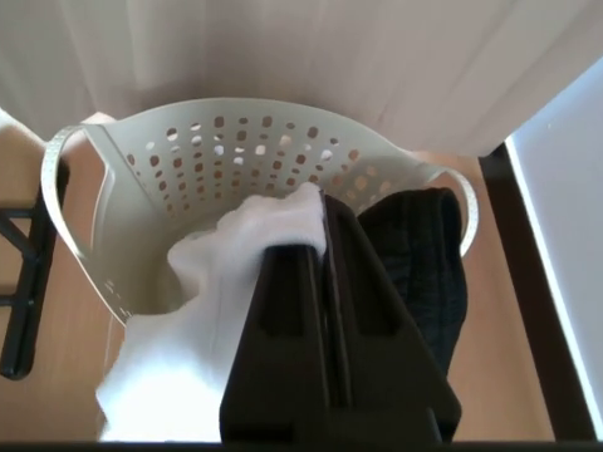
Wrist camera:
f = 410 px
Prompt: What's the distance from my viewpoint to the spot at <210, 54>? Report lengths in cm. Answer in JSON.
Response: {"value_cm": 68.3}

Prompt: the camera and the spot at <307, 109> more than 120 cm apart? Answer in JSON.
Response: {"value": false}

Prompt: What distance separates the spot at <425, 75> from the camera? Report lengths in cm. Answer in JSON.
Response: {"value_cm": 74.4}

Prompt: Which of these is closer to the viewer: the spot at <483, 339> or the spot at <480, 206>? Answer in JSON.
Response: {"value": "spot at <483, 339>"}

